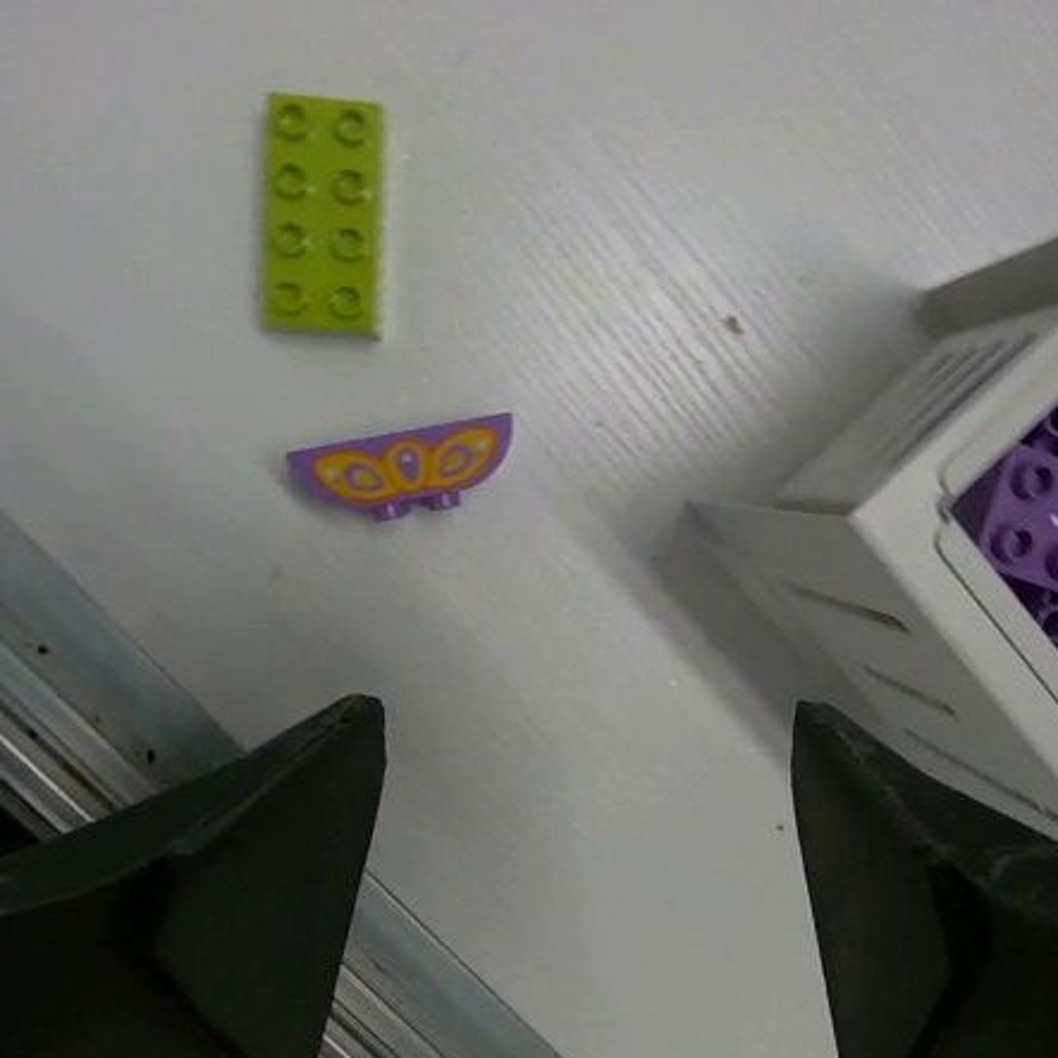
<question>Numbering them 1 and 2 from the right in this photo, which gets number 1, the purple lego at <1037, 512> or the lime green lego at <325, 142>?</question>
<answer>the purple lego</answer>
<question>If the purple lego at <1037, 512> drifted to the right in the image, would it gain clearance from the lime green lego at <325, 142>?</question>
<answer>yes</answer>
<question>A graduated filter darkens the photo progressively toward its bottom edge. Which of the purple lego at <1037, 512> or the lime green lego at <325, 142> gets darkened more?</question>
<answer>the purple lego</answer>
